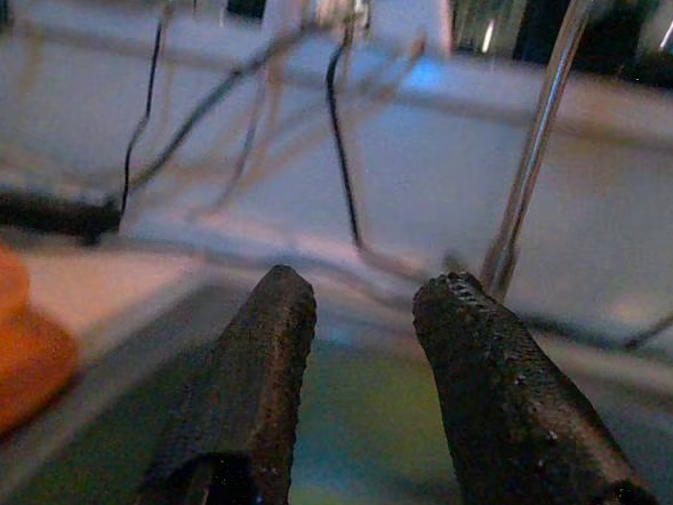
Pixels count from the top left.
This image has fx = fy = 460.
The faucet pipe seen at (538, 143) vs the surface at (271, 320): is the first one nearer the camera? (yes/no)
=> no
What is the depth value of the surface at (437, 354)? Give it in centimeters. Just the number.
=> 8.9
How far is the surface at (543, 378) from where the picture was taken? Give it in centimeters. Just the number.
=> 6.5
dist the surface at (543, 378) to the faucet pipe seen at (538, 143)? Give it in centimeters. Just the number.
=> 33.0
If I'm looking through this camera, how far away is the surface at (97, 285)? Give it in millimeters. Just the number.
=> 384
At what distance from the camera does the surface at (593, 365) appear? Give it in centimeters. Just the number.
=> 39.1
